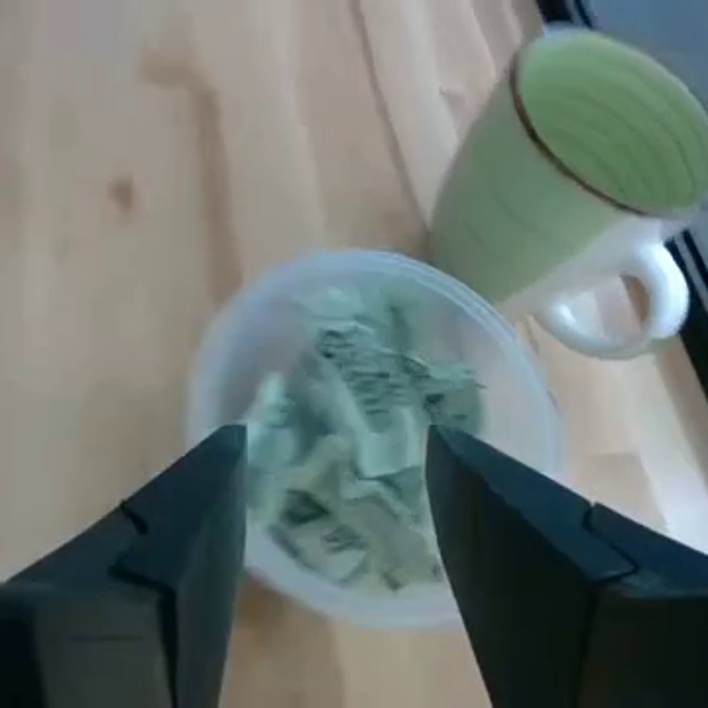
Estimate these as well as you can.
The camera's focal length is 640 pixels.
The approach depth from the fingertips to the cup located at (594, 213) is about 11.9 centimetres.
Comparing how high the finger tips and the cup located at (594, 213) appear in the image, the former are lower.
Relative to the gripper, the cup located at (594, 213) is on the right.
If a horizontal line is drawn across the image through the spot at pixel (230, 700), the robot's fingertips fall above it.
